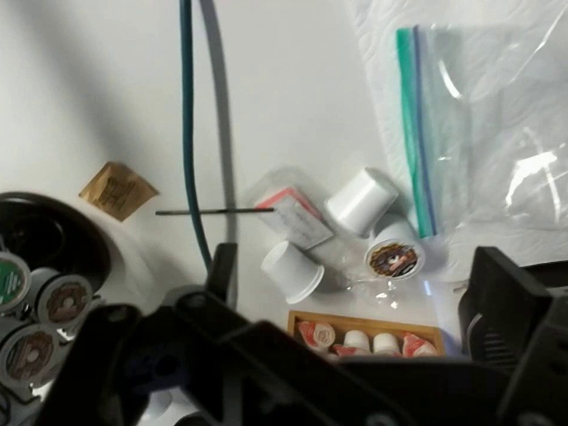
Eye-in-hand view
Operator: Distance to the spot at column 549, row 248 exceeds distance to the plastic bag seen at column 505, row 131 by how much?
A. 8.2 cm
B. 5.6 cm
C. 3.8 cm
D. 12.0 cm
Robot: B
Operator: Distance to the spot at column 399, row 197 exceeds distance to the spot at column 429, row 23 by how much?
A. 16.5 cm
B. 7.9 cm
Robot: B
Operator: Distance to the spot at column 106, row 203 exceeds distance to the spot at column 432, row 63 by how much?
A. 10.3 cm
B. 5.6 cm
C. 34.7 cm
D. 18.9 cm
Robot: A
Operator: what depth is the spot at column 207, row 227 at
A. 43.3 cm
B. 21.8 cm
Robot: A
Operator: Give me the depth of the spot at column 376, row 322.
A. 85.1 cm
B. 48.9 cm
C. 257.3 cm
D. 147.9 cm
Robot: B
Operator: I want to know how far the spot at column 207, row 227 is from the plastic bag seen at column 505, row 131.
A. 27.6 cm
B. 42.0 cm
Robot: A
